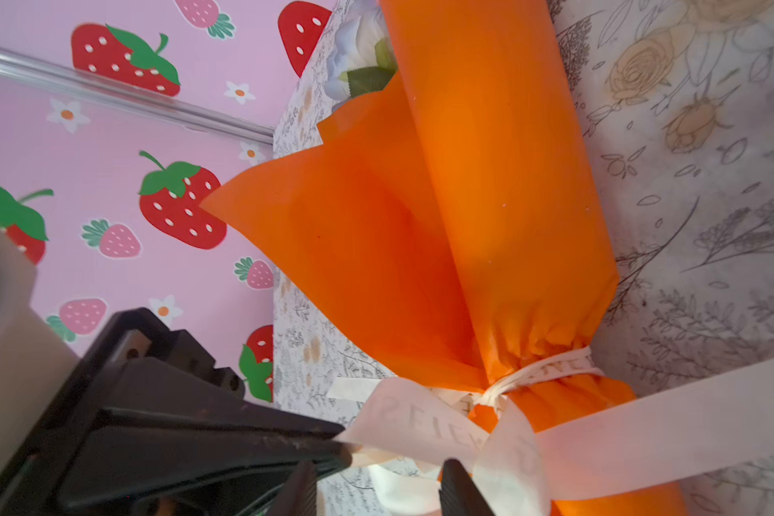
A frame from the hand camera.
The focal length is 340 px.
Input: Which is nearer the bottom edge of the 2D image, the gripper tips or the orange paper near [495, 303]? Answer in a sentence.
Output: The gripper tips are closer to the bottom edge than the orange paper near [495, 303].
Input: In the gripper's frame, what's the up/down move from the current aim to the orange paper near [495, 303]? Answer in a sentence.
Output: Jog 1 cm up.
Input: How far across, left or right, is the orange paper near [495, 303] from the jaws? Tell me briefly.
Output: Probably 6 cm right.
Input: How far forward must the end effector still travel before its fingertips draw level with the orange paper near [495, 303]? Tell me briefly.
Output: Estimated 8 cm.
